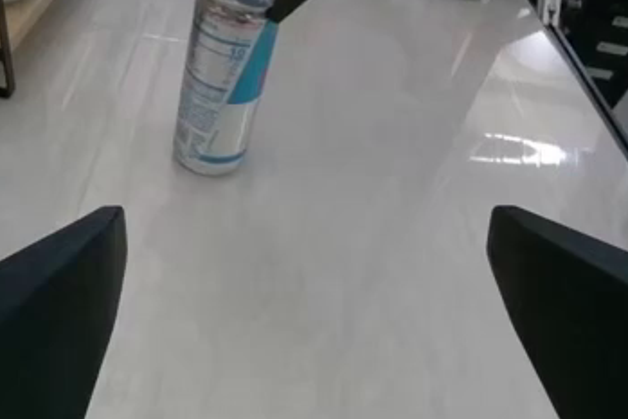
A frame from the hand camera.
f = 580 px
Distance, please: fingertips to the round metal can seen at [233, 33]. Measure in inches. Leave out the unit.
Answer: 9.9
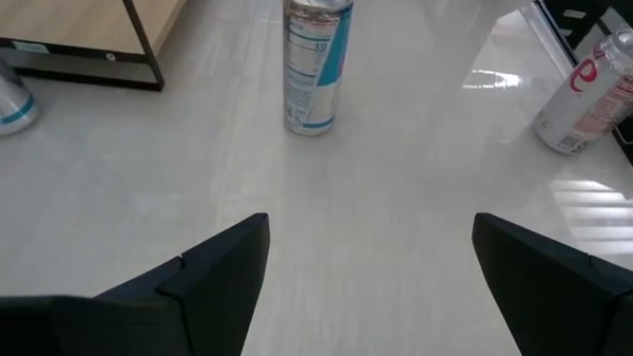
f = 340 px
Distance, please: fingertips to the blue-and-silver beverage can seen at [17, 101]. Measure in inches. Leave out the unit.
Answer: 13.8
